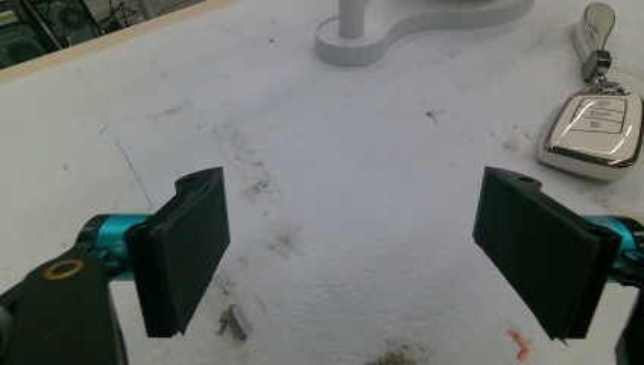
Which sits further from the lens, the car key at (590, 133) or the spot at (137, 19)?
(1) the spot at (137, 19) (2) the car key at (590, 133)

1

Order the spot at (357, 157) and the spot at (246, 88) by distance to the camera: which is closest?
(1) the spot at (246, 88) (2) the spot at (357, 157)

2

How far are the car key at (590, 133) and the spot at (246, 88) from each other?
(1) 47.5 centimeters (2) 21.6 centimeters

2

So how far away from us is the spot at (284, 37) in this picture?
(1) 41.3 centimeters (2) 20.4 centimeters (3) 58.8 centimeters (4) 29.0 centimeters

4

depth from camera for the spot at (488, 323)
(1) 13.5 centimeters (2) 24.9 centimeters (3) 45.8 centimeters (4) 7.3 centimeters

1

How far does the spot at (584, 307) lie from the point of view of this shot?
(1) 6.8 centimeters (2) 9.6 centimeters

1

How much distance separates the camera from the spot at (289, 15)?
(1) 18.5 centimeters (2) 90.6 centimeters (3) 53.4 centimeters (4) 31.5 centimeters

4

